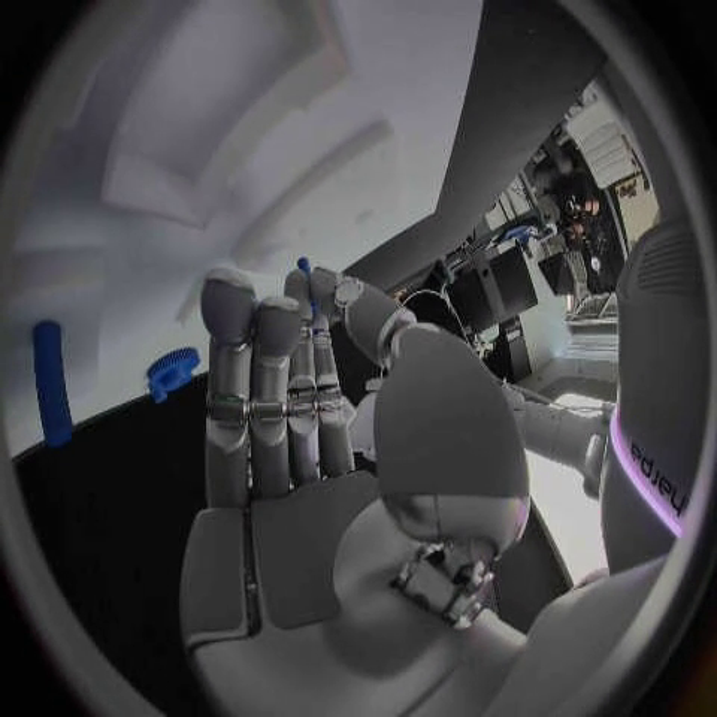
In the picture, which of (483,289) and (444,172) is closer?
(444,172)

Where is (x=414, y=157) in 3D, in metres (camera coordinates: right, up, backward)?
(0.039, 0.103, -0.101)

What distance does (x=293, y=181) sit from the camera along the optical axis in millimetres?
81

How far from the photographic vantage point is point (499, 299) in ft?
3.237

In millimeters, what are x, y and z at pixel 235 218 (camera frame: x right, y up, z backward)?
(-58, 55, -81)

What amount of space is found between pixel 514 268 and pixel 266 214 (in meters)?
1.308

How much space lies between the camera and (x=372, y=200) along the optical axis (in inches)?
5.17

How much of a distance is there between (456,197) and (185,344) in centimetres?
32.7

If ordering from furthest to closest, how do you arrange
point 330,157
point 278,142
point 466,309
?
1. point 466,309
2. point 330,157
3. point 278,142

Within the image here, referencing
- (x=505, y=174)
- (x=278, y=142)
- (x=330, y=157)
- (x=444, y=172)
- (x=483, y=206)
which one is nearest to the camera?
(x=278, y=142)

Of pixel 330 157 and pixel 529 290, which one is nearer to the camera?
pixel 330 157

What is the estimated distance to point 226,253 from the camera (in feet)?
0.323

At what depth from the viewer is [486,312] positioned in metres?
1.064

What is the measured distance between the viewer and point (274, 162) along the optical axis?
0.066m

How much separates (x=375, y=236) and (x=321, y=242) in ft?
0.235

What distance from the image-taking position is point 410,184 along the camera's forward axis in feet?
0.426

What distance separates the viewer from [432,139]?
90 millimetres

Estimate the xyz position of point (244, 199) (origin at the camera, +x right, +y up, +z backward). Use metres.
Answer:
(-0.050, 0.058, -0.074)

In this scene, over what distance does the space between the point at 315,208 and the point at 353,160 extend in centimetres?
3.4

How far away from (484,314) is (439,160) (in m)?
1.220

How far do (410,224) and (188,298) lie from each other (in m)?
0.225

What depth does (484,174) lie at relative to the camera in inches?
6.19

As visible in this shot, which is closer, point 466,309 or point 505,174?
point 505,174
